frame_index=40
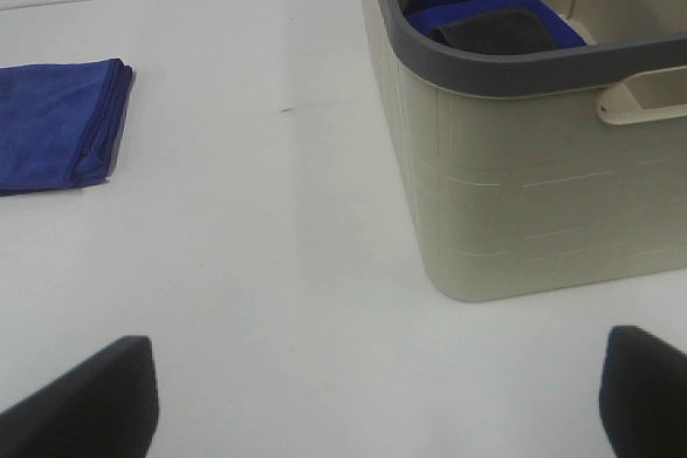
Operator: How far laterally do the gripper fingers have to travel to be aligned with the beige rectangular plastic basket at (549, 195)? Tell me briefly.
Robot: Best guess: 97 mm right.
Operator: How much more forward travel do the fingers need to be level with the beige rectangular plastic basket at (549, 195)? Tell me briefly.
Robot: 193 mm more.
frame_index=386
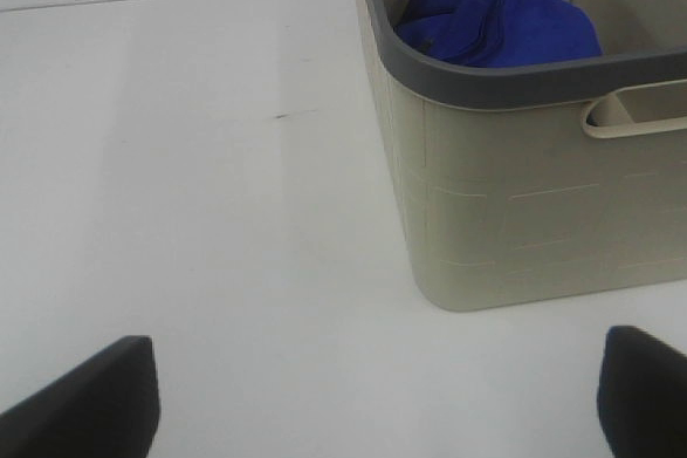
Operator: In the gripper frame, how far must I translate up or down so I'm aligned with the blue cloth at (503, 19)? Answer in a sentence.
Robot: Nudge it 55 mm up.
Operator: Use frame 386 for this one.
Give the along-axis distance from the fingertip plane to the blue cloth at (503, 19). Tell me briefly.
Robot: Close to 390 mm.
